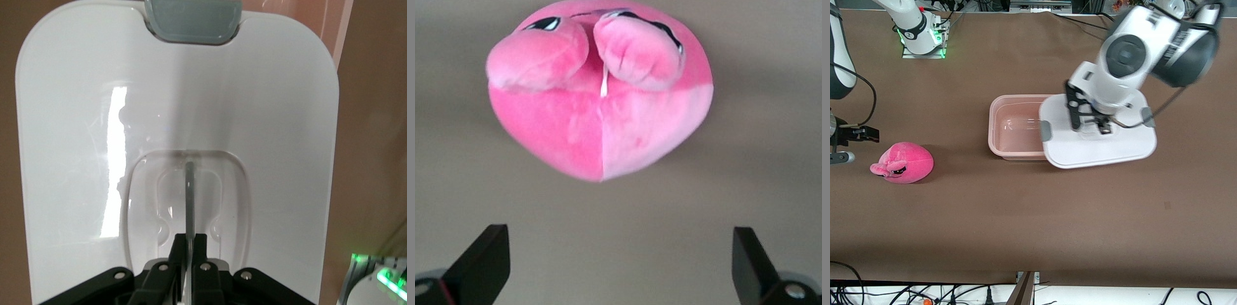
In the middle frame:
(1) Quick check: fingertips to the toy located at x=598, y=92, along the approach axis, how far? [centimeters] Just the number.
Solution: 8.7
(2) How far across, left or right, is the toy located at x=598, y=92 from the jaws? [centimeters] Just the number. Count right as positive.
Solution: -2.2
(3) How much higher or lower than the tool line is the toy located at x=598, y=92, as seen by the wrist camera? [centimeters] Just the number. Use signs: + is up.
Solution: +5.4
